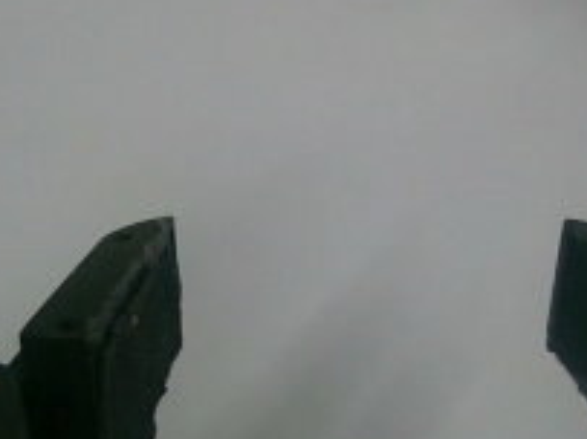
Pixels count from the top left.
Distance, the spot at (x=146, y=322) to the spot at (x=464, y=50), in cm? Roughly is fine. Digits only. 24
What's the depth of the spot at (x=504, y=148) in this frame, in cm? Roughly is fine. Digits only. 25
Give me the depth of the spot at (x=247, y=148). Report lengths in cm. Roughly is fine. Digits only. 23
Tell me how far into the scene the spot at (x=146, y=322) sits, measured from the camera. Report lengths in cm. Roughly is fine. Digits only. 8
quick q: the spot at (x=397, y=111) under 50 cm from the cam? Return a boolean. True
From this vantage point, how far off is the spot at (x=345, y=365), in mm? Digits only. 192
